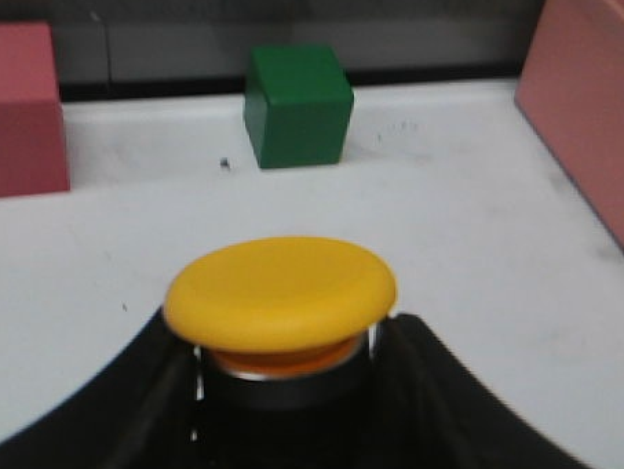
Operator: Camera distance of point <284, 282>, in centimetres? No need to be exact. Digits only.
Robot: 11
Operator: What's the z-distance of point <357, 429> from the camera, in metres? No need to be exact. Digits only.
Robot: 0.11
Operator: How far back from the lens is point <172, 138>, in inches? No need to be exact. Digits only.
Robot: 15
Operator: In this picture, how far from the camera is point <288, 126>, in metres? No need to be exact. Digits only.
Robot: 0.36
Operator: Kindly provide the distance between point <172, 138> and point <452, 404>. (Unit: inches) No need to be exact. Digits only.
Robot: 13
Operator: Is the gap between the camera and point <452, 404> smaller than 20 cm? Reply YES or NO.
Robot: YES.
